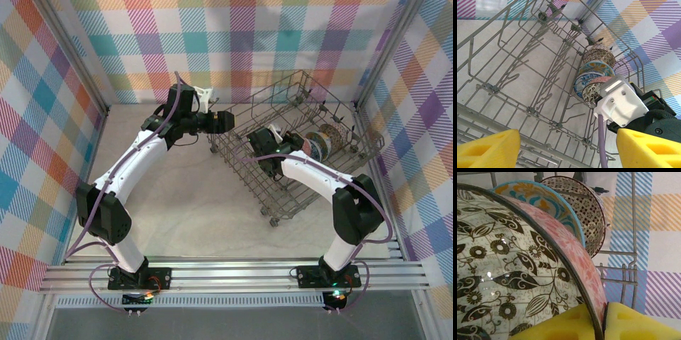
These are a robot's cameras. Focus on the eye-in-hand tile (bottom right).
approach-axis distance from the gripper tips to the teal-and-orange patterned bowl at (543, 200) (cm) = 15.0
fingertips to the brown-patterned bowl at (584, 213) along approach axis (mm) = 187
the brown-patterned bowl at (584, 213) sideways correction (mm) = left by 16
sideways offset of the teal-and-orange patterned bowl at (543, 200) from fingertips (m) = left by 0.054
